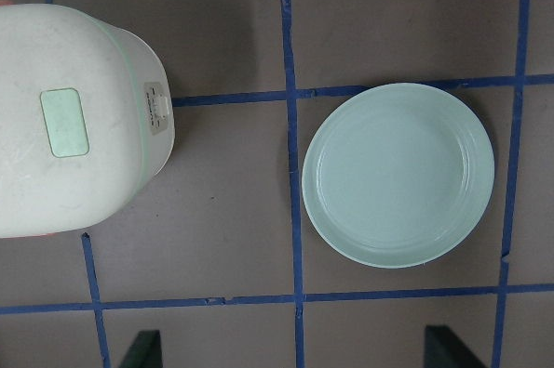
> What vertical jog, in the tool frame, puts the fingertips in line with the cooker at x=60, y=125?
It's 84 mm up in the gripper's frame.
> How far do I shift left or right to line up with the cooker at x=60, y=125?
Close to 145 mm to the left.
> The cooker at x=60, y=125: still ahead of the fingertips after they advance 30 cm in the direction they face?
No.
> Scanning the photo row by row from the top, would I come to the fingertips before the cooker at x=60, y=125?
No.
